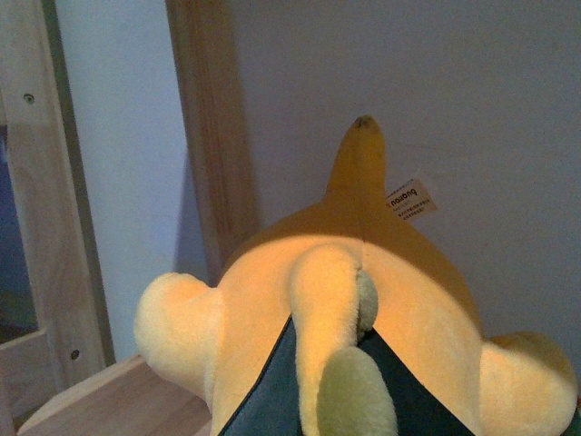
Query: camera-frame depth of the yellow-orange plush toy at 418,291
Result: The camera is 11.9 cm from the yellow-orange plush toy at 418,291.
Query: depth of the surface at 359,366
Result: The camera is 6.4 cm from the surface at 359,366.
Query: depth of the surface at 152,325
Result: The camera is 14.6 cm from the surface at 152,325.
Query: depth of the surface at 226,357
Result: The camera is 11.6 cm from the surface at 226,357.
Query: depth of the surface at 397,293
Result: The camera is 11.4 cm from the surface at 397,293.
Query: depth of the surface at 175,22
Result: The camera is 29.9 cm from the surface at 175,22.
